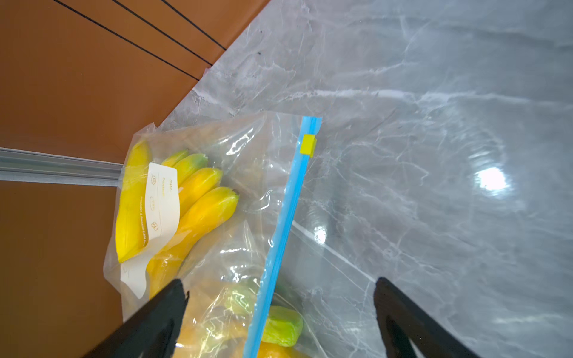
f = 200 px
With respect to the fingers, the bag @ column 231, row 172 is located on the left.
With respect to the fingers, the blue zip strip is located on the right.
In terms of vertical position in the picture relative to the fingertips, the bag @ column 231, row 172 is further up.
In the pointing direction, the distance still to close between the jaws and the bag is 17 cm.
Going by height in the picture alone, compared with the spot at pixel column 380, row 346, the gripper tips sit higher.
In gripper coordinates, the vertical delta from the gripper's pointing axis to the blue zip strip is 5 cm up.
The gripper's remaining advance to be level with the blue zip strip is 9 cm.
